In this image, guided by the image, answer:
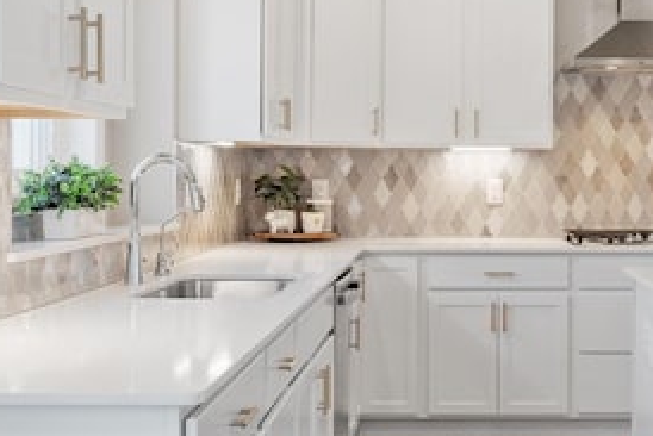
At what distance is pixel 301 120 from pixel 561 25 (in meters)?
1.53

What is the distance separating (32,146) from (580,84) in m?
2.86

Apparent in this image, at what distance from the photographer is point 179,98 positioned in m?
3.91

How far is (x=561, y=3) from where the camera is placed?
5.05 m

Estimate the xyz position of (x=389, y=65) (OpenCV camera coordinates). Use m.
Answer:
(0.31, -0.75, 4.87)

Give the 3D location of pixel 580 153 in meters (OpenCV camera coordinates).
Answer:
(1.33, -0.34, 5.08)

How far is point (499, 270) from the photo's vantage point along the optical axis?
4544 mm

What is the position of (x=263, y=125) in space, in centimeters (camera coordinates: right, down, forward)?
(-24, -37, 395)

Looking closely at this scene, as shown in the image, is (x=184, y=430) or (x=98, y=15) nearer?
(x=184, y=430)

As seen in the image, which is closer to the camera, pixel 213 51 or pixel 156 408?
pixel 156 408

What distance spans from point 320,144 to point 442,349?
1.11 metres

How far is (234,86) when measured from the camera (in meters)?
3.94

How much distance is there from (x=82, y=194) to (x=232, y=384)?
129cm

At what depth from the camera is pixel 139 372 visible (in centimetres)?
181

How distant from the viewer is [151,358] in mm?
1933

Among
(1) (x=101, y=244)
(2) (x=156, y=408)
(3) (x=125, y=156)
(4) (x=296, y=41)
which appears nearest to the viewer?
(2) (x=156, y=408)

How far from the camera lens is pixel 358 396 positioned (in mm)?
4551

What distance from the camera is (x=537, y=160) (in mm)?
5103

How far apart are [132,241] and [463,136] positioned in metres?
2.26

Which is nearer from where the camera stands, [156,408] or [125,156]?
[156,408]

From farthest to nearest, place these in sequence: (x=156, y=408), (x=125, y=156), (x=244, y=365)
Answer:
(x=125, y=156)
(x=244, y=365)
(x=156, y=408)

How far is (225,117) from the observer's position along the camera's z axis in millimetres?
3931

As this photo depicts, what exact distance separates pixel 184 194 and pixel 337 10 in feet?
4.24
